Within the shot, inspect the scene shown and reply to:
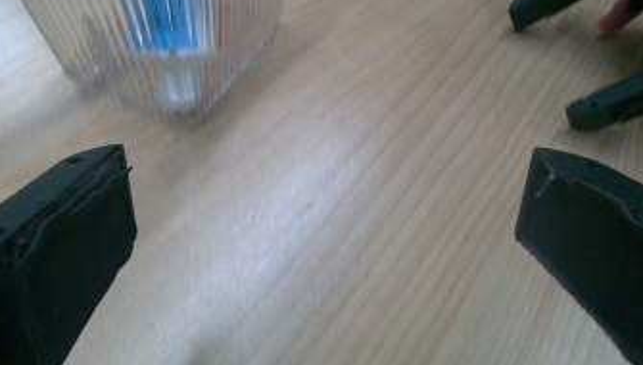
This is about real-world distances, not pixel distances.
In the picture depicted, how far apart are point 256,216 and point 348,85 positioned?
0.307 ft

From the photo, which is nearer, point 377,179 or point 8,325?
point 8,325

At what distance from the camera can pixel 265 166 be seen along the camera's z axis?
0.194 m

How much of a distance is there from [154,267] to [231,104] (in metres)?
0.090

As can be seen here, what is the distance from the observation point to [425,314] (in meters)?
0.169

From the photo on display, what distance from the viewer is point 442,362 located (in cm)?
16.1

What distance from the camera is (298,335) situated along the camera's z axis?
15.8cm

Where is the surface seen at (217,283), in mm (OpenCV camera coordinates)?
(-41, 39, 163)

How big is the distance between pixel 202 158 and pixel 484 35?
0.196 meters

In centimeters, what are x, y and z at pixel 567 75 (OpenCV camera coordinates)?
(14.9, -6.5, 25.9)

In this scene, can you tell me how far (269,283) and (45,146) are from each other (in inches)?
4.75

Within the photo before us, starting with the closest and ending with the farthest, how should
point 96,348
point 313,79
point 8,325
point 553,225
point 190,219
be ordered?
point 8,325, point 553,225, point 96,348, point 190,219, point 313,79

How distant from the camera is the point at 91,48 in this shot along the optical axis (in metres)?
0.180

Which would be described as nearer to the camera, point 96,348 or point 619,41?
point 96,348

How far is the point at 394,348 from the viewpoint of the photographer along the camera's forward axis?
6.32 inches

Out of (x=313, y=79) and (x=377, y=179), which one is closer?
(x=377, y=179)

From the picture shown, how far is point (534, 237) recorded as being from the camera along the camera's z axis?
8.9cm

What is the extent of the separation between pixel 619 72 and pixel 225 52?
0.798 feet

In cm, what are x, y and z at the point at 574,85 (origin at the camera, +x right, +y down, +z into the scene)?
(15.1, -5.8, 25.5)

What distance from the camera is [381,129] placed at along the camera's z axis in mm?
216

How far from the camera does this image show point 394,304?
0.169m

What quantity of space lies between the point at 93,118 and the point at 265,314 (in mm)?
125

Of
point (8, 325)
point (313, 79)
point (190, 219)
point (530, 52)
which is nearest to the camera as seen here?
point (8, 325)
